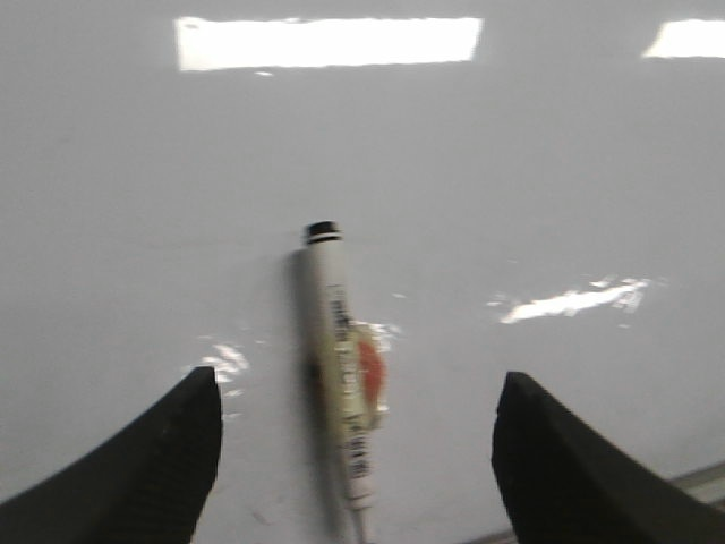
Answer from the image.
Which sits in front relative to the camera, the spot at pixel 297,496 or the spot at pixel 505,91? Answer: The spot at pixel 297,496
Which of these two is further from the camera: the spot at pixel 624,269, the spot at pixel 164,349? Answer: The spot at pixel 624,269
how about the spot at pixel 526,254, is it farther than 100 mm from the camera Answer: Yes
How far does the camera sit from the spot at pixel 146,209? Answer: 222 mm
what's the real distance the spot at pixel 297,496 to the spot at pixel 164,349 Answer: 80 mm
